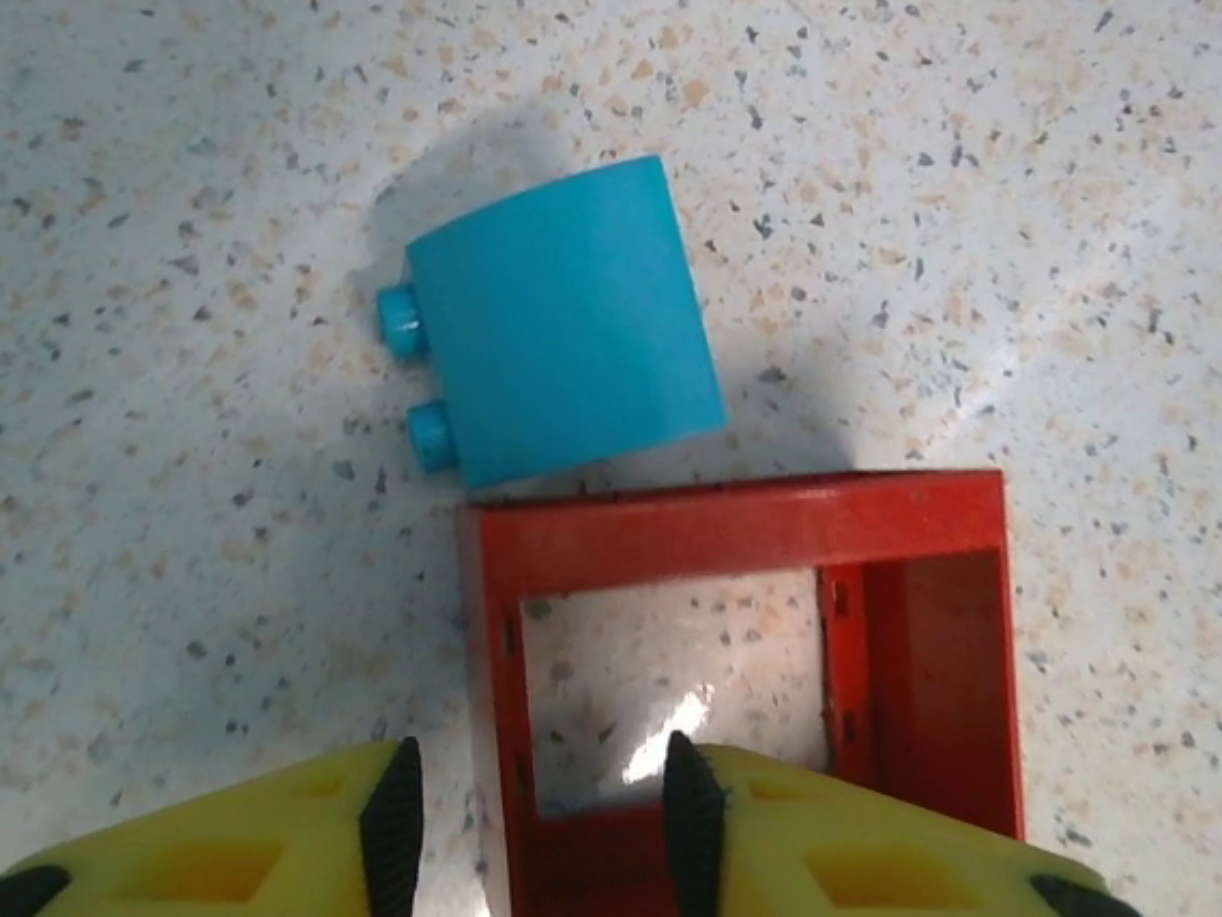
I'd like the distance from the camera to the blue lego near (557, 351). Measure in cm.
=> 9
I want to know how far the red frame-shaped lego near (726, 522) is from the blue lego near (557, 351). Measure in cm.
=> 3
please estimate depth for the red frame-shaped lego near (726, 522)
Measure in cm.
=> 9
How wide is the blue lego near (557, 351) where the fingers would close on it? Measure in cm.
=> 3
